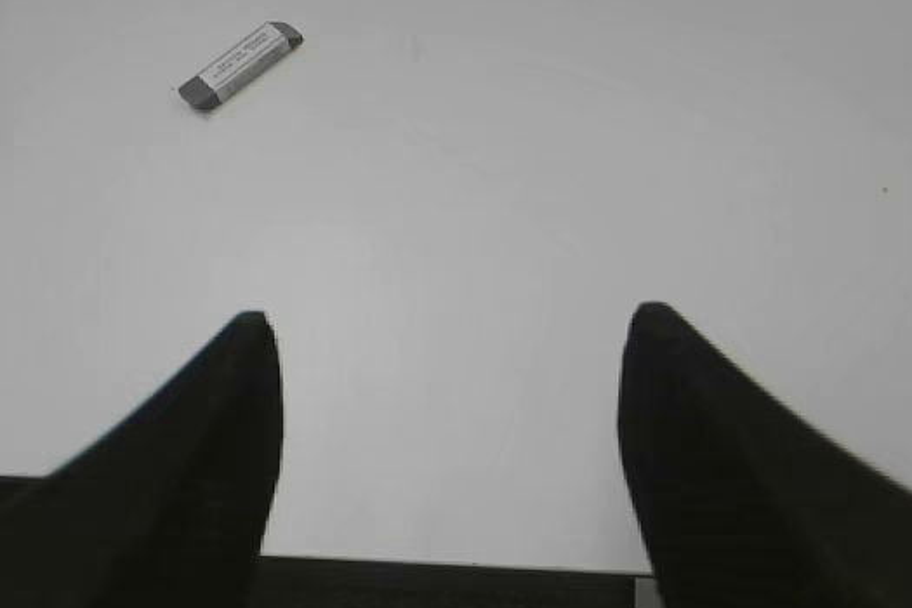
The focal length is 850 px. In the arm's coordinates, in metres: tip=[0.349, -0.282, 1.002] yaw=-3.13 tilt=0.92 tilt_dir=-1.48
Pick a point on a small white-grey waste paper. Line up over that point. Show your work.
Small white-grey waste paper: at (275, 39)
Spot straight below the gripper: (509, 545)
Gap right in the image ~ -0.102 m
Gap up in the image ~ 0.230 m
Image right, in the arm's axes = (cos(yaw), sin(yaw)) = (cos(-3.13), sin(-3.13)) = (-1.000, -0.012)
Image up, in the arm's axes = (-sin(yaw), cos(yaw)) = (0.012, -1.000)
Move = gap right * image right + gap up * image up = -0.102 * (-1.000, -0.012) + 0.230 * (0.012, -1.000) = (0.105, -0.229) m
Goal = tip + move = (0.349, -0.282) + (0.105, -0.229) = (0.454, -0.511) m
Distance to move = sqrt(0.105**2 + (-0.229)**2) = 0.252 m
Lined up to begin with (within 0.02 m)? 0.252 >= 0.02, so no
